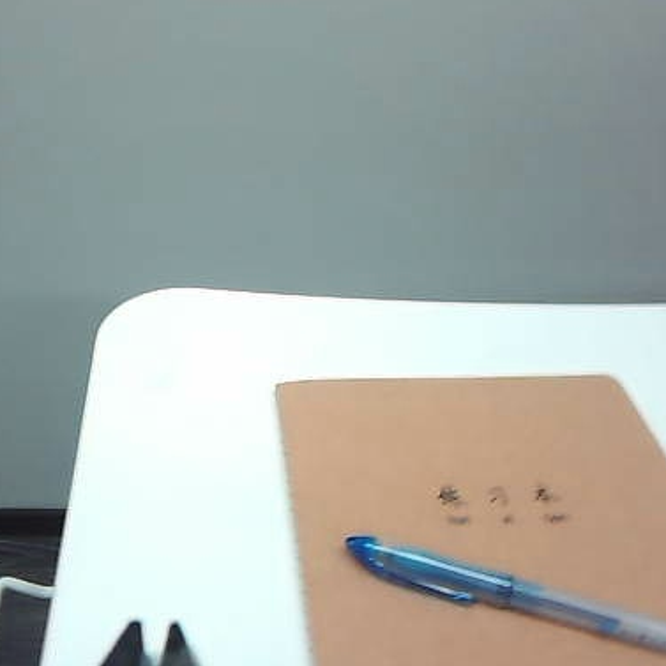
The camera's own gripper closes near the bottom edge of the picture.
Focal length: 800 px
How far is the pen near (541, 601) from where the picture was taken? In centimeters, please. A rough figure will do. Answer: 32 cm
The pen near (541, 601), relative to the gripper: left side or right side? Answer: Right
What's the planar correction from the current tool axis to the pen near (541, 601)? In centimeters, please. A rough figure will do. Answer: Right 13 cm and down 17 cm
